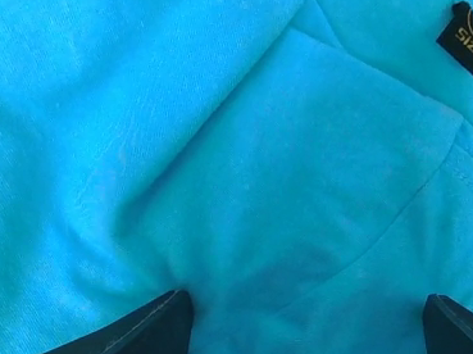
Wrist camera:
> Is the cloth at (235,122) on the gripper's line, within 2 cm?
no
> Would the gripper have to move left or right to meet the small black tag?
Right, judging by the image.
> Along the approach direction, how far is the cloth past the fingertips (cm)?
Estimated 3.5 cm.
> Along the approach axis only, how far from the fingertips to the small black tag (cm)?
About 5.6 cm.
